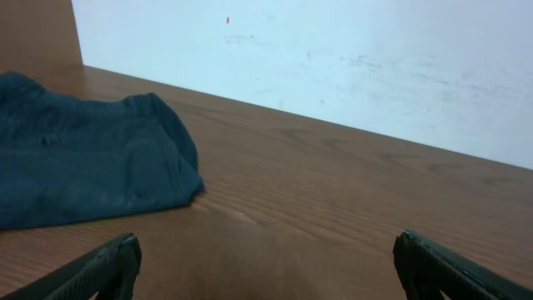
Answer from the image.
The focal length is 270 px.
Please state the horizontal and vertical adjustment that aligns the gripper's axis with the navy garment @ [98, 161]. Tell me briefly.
Move 7.9 inches left and 3.1 inches down.

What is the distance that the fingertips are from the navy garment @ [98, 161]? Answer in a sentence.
From the end effector fingertips to the navy garment @ [98, 161] it is 11.8 inches.

